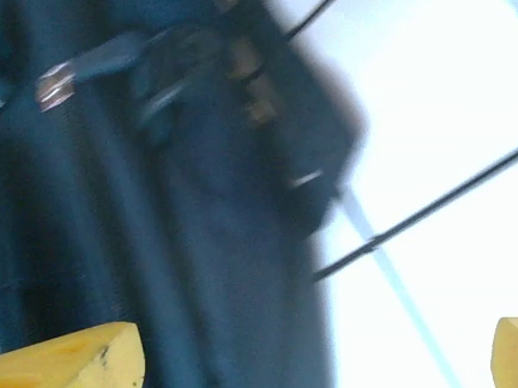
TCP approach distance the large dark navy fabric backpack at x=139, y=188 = 3.4 inches
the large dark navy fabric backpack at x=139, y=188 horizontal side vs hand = left
